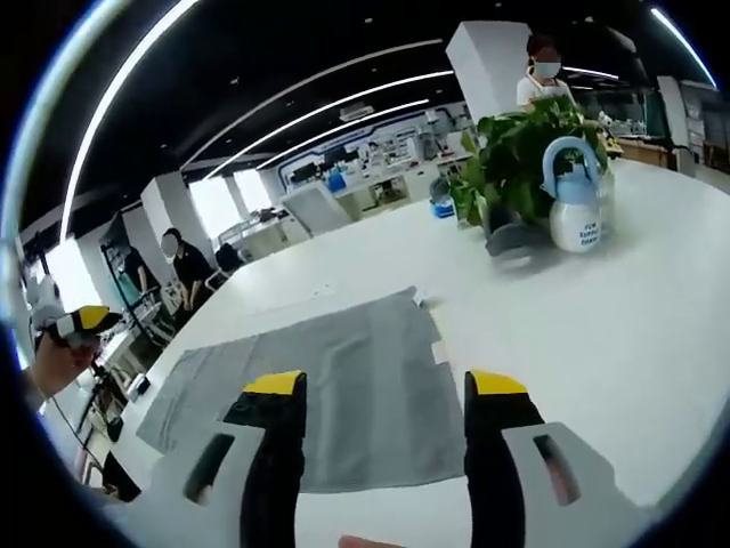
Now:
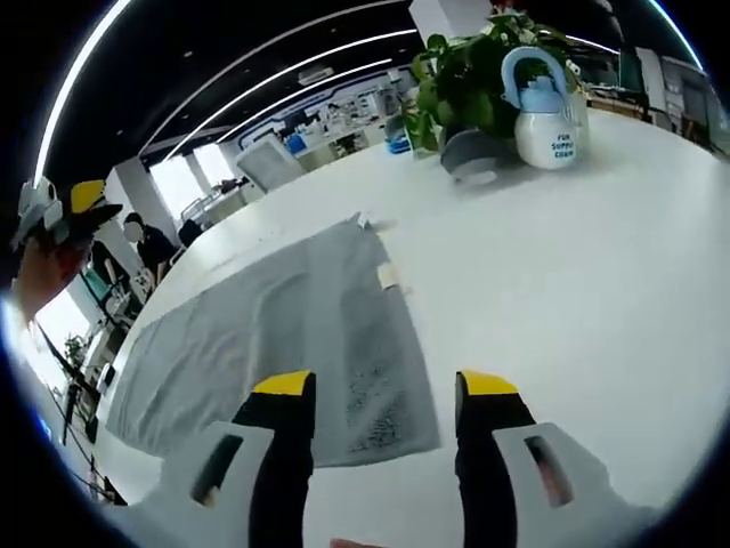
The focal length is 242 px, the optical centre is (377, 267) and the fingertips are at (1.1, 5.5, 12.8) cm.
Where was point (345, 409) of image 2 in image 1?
[407, 449]
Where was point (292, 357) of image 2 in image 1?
[363, 412]
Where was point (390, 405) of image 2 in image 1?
[440, 447]
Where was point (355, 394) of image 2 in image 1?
[414, 440]
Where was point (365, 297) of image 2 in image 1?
[422, 368]
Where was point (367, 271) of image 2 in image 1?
[423, 345]
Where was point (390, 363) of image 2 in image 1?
[441, 419]
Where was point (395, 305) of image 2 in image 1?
[446, 378]
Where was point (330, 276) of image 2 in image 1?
[391, 344]
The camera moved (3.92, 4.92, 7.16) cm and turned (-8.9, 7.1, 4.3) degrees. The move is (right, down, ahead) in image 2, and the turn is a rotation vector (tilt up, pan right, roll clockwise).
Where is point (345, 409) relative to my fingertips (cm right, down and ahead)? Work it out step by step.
Same point in image 1: (407, 449)
Lens distortion: too large to triangulate
Estimated depth ≈ 14.5 cm
Right of the camera ≈ -2.2 cm
Down from the camera ≈ 9.8 cm
Offset = (right, down, depth) - fingertips = (-2.2, 9.8, 14.5) - (1.1, 5.5, 12.8) = (-3.3, 4.3, 1.7) cm
Would closing now pinch that exact spot? no
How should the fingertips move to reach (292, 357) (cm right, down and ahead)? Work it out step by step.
Same point in image 1: (363, 412)
Lens distortion: too large to triangulate
Estimated depth ≈ 19.8 cm
Right of the camera ≈ -7.7 cm
Down from the camera ≈ 8.2 cm
Offset = (right, down, depth) - fingertips = (-7.7, 8.2, 19.8) - (1.1, 5.5, 12.8) = (-8.8, 2.7, 7.0) cm
Would closing now pinch that exact spot? no
